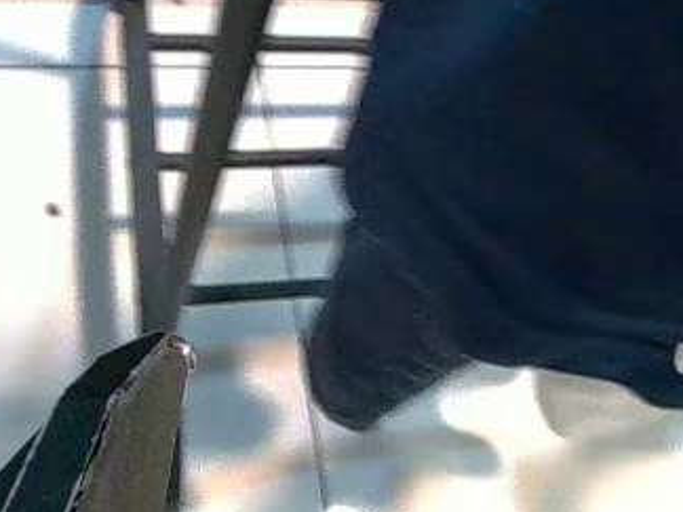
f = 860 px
Q: If I'm looking through this camera, how far away is the point at (x=45, y=156) (cm)? Digits only.
A: 77.2
Q: Give me the depth of the point at (x=100, y=26). Use cm. Digits only.
A: 84.4
Q: Let me check the distance from the point at (x=167, y=373) to the point at (x=146, y=9). Use cm. Digits only.
A: 70.6
Q: Quick one: depth of the point at (x=167, y=373) (cm)? Digits only.
A: 10.4
Q: How far is it from the point at (x=64, y=64) over to the point at (x=570, y=496) (cm)? Digits only.
A: 60.9
Q: I need to know: is the point at (x=64, y=64) over 100 cm from the camera? Write 1 for yes and 0 for no.
A: 0
Q: How far from the point at (x=45, y=156) is the point at (x=28, y=314) (cm)? Digits only.
A: 14.8
